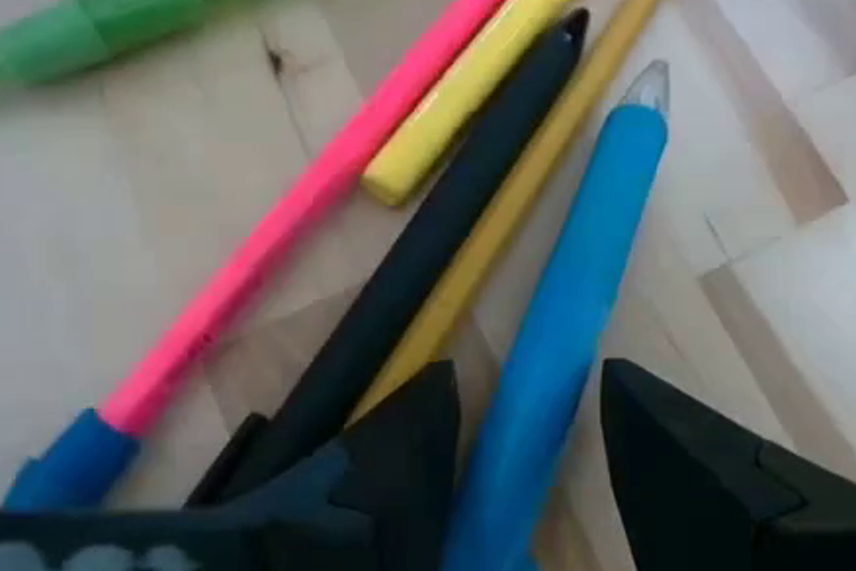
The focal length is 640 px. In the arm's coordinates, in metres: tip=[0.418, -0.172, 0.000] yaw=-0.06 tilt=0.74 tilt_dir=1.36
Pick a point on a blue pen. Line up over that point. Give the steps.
Blue pen: at (577, 296)
Where the gripper would land: (531, 392)
Error right in the picture ≈ 0.006 m
Error up in the picture ≈ 0.014 m
Picture right, in the arm's axes = (cos(yaw), sin(yaw)) = (cos(-0.06), sin(-0.06)) = (0.998, -0.060)
Picture up, in the arm's axes = (-sin(yaw), cos(yaw)) = (0.060, 0.998)
Move = error right * picture right + error up * picture up = 0.006 * (0.998, -0.060) + 0.014 * (0.060, 0.998) = (0.007, 0.014) m
Goal = tip + move = (0.418, -0.172) + (0.007, 0.014) = (0.425, -0.158) m
Length of the move = sqrt(0.007^2 + 0.014^2) = 0.016 m
Lined up before the move (within 0.02 m)? 0.016 < 0.02, so yes
